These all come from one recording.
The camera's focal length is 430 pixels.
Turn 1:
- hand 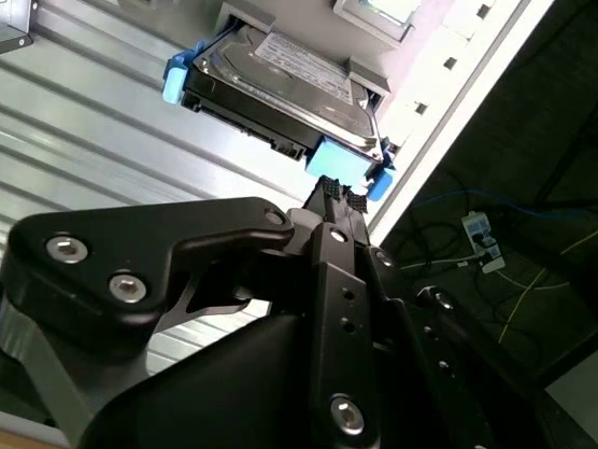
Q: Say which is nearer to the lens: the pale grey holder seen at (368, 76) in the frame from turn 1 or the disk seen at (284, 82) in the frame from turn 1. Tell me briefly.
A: Going with the disk.
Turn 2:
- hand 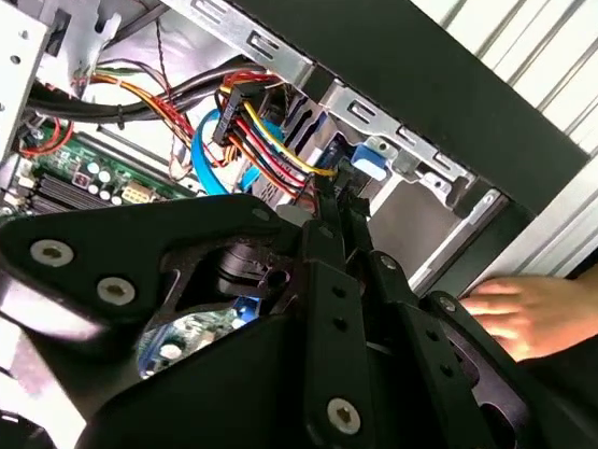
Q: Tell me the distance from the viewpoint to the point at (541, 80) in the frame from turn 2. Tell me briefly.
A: Close to 35.0 cm.
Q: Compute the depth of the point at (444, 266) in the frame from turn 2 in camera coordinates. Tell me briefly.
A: 21.7 cm.
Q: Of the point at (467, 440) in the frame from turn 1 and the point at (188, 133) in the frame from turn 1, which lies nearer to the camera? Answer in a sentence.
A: The point at (467, 440) in the frame from turn 1 is in front.
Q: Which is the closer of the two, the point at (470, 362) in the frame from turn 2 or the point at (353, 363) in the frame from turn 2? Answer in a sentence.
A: That would be the point at (353, 363) in the frame from turn 2.
